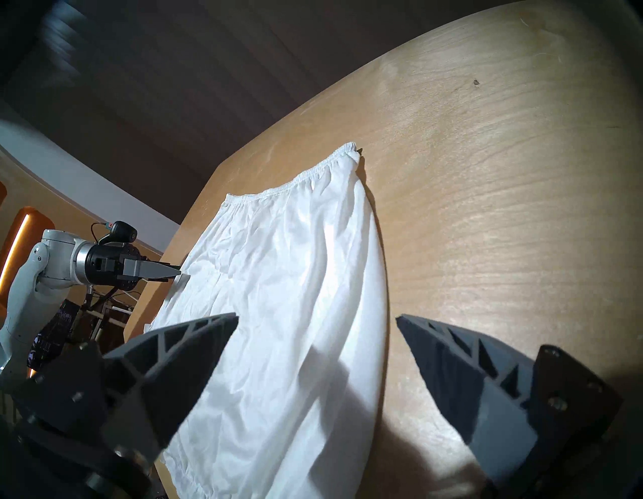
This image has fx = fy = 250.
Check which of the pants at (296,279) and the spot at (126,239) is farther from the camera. the spot at (126,239)
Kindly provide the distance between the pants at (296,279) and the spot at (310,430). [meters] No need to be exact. about 0.10 meters
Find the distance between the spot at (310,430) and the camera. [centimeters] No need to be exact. about 12 centimeters
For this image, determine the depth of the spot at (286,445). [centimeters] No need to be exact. about 12 centimeters
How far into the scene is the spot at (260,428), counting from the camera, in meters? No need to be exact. about 0.14 meters
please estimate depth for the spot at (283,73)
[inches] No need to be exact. about 39 inches
